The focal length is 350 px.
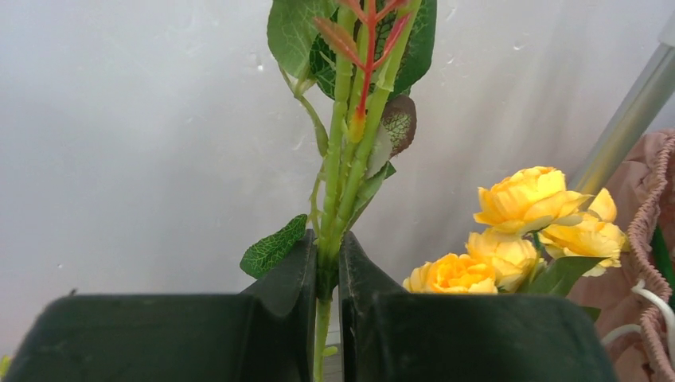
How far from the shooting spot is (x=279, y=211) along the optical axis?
38.6 cm

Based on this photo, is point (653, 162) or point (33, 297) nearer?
point (653, 162)

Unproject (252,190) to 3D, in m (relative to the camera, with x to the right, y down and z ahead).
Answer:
(-0.084, -0.005, 0.361)

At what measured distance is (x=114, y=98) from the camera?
278mm

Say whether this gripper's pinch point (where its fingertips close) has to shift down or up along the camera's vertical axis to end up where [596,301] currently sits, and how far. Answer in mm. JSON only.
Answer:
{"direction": "down", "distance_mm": 75}

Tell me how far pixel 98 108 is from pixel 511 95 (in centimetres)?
36.3

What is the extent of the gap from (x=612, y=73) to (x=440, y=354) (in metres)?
0.401

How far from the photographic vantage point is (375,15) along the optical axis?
3.91 inches

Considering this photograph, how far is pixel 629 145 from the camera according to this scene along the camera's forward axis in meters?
0.230

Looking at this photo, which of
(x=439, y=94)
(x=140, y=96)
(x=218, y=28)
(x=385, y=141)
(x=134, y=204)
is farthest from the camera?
(x=134, y=204)

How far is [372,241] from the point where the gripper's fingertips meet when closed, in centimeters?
29.8

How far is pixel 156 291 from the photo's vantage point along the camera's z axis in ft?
1.471

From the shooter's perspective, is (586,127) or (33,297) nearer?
(586,127)

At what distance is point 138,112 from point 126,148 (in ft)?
0.133

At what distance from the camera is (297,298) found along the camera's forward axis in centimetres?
7.5

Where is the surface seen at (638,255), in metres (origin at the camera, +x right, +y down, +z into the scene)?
(0.232, 0.046, 0.258)

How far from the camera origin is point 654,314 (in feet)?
0.747

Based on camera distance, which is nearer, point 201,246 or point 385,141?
point 385,141

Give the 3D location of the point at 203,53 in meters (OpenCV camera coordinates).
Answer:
(-0.101, -0.110, 0.266)

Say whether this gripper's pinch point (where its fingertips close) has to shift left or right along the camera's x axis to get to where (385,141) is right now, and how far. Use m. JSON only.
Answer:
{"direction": "right", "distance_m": 0.021}

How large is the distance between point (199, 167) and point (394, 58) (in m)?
0.272

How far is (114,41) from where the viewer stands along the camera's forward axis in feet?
0.824

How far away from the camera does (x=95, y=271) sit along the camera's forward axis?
1.333ft

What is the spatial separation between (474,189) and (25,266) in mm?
517

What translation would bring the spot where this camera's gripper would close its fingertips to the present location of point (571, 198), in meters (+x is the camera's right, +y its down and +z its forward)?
(0.148, -0.016, 0.059)

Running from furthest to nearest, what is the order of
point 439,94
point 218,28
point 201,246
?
point 201,246 > point 439,94 > point 218,28

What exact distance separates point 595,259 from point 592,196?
2.42 inches
